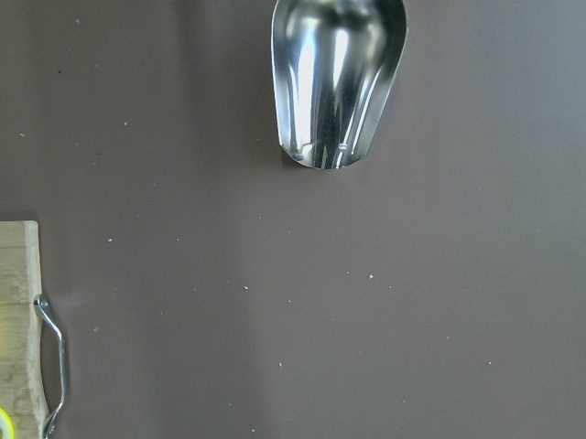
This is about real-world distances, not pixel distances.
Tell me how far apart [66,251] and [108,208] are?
50mm

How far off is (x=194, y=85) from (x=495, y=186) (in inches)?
10.10

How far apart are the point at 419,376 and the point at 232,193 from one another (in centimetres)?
21.4

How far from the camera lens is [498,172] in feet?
1.12

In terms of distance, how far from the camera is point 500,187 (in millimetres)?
342

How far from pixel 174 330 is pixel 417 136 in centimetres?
25.4

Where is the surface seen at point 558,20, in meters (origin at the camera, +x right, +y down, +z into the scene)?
(0.213, -0.159, 0.338)

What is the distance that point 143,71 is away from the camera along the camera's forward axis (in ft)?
1.12

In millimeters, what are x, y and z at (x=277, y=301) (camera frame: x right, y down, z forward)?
(-13, 68, 346)

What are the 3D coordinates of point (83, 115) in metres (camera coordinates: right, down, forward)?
(-0.171, -0.083, 0.344)

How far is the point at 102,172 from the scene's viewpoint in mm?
345

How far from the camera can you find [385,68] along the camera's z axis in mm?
311

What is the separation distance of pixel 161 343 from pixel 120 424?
7.7cm

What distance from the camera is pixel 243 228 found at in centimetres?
34.5

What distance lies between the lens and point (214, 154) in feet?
1.13

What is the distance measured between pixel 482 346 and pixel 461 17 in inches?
10.49

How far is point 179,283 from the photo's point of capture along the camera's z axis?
34.6 cm

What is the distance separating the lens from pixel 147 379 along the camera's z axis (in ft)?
1.14
